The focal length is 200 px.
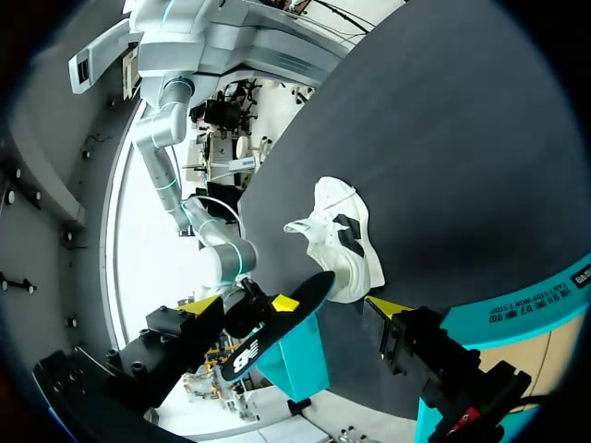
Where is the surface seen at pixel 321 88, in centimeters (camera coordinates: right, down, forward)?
(8.7, -42.9, 49.1)

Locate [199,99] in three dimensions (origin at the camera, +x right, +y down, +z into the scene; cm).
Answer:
(-39.9, -53.6, 62.3)

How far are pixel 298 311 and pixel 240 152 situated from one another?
102.23 inches

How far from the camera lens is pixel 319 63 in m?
0.626

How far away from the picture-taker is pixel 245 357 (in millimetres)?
222

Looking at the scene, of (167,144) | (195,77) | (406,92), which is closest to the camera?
(406,92)

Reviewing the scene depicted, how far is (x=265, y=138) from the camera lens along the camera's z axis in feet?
8.792

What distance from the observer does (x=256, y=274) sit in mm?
1010

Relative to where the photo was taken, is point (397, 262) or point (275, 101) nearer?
point (397, 262)

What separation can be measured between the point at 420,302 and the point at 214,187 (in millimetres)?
2397

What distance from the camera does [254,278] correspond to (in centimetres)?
104.5

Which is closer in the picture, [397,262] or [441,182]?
[441,182]

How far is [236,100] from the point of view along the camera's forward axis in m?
3.320

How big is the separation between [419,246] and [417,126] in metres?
0.223

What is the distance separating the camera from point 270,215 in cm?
82.4

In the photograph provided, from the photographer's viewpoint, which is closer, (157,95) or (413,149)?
(413,149)

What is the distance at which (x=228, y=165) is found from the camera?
10.283 ft

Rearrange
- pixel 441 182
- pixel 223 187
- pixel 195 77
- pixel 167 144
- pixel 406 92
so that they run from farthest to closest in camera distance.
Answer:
pixel 223 187 > pixel 195 77 > pixel 167 144 > pixel 406 92 > pixel 441 182

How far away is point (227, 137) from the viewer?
11.613 ft

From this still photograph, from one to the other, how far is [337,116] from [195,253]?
10.380 ft

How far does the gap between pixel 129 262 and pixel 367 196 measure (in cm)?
351.6

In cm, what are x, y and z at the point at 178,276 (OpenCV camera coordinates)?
(-187.4, 81.8, 271.3)

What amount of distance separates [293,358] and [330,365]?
0.135 metres
